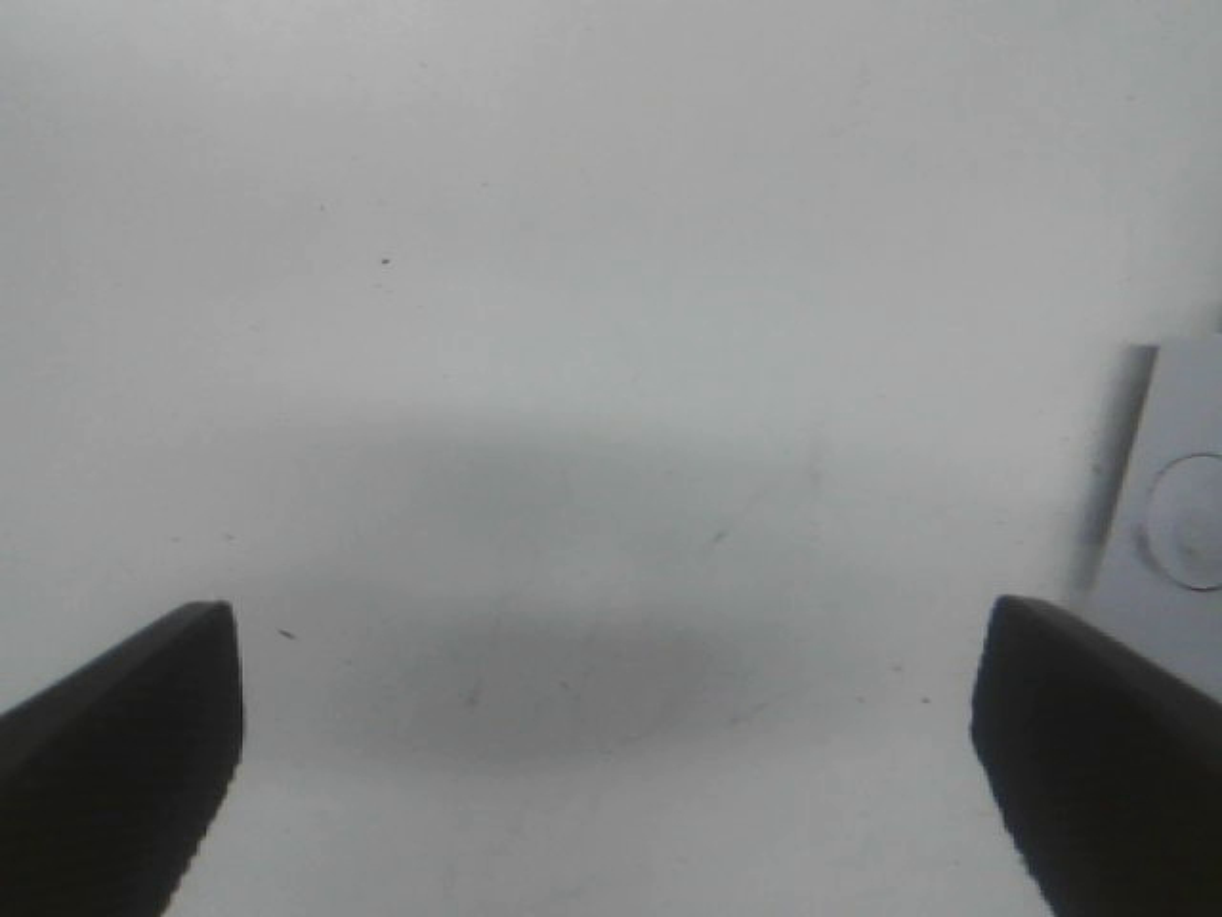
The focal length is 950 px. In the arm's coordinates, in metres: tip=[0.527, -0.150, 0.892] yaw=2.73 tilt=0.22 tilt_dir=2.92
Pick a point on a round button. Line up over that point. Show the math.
Round button: pixel (1186, 497)
Spot straight below the gripper: (484, 374)
Gap right in the image ~ 0.176 m
Gap up in the image ~ -0.028 m
Image right, in the arm's axes = (cos(yaw), sin(yaw)) = (cos(2.73), sin(2.73)) = (-0.916, 0.400)
Image up, in the arm's axes = (-sin(yaw), cos(yaw)) = (-0.400, -0.916)
Move = gap right * image right + gap up * image up = 0.176 * (-0.916, 0.400) + (-0.028) * (-0.400, -0.916) = (-0.150, 0.096) m
New position = tip + move = (0.527, -0.150) + (-0.150, 0.096) = (0.377, -0.054) m
Distance to move = sqrt((-0.150)**2 + 0.096**2) = 0.178 m
Lined up before the move (within 0.02 m)? 0.178 >= 0.02, so no
